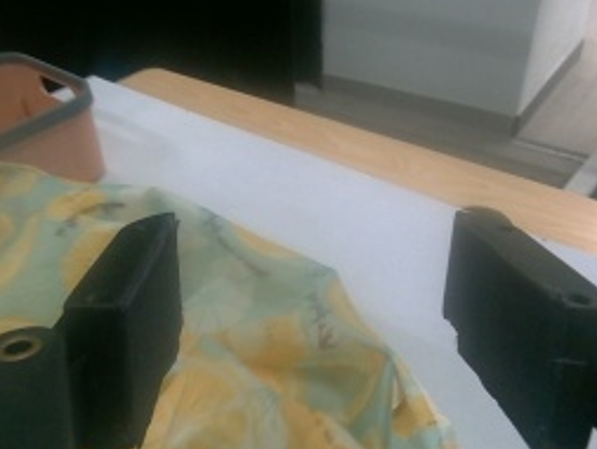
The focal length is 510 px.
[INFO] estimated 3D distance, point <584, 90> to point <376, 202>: 1.84 m
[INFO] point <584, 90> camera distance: 1.93 m
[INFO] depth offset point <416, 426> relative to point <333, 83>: -1.77 m
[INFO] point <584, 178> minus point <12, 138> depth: 1.02 m
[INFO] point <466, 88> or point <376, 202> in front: point <376, 202>
